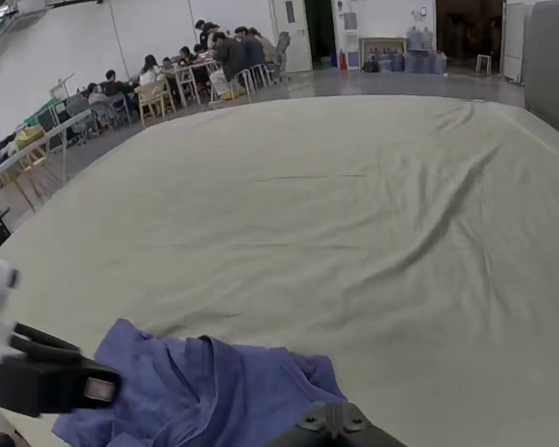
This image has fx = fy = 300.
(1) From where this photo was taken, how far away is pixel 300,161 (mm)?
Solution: 694 mm
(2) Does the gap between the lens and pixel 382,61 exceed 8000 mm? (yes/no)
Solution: no
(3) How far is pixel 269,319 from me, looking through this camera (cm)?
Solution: 33.5 cm
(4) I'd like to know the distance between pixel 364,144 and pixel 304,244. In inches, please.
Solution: 15.9 in
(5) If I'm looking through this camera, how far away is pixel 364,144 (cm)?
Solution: 71.6 cm
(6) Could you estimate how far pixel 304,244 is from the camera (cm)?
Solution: 43.6 cm
